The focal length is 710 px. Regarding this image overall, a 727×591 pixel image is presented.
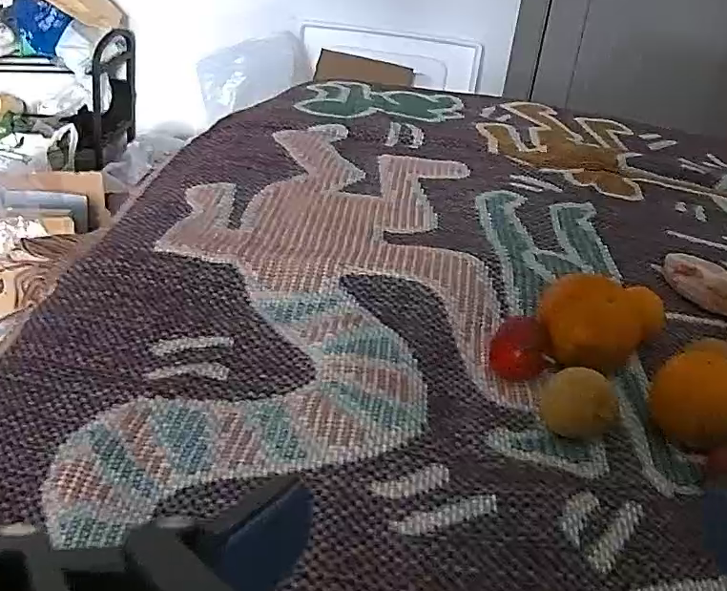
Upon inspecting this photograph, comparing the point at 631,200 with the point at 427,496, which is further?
the point at 631,200

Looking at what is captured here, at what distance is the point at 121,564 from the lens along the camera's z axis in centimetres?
8.9

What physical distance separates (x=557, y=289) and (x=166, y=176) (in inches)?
9.88

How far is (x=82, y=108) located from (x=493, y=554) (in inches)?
67.64

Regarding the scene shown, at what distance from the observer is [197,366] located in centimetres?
26.1

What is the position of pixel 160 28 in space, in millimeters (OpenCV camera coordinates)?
(-569, -705, 1765)

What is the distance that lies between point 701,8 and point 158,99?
57.39 inches

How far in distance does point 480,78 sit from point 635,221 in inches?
56.54

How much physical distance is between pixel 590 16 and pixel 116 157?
1.25m

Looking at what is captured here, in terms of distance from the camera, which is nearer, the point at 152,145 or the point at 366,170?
the point at 366,170

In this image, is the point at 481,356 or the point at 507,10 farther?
the point at 507,10

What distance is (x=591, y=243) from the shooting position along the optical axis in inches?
14.33

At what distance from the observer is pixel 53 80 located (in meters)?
1.62

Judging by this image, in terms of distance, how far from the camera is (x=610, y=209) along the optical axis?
1.324ft

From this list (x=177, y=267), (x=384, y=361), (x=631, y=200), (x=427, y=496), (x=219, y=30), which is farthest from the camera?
(x=219, y=30)

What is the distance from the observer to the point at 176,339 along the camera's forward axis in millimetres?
274

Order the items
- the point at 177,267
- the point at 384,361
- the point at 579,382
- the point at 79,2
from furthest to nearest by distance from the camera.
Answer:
1. the point at 79,2
2. the point at 177,267
3. the point at 384,361
4. the point at 579,382

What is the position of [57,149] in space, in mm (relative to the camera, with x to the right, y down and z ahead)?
(-721, -332, 1517)

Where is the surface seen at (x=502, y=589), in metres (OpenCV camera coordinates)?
(0.037, 0.083, 0.186)

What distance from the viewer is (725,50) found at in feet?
5.21

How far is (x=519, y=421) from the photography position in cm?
25.0

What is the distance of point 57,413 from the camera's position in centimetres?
23.3

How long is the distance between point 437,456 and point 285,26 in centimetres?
169.0
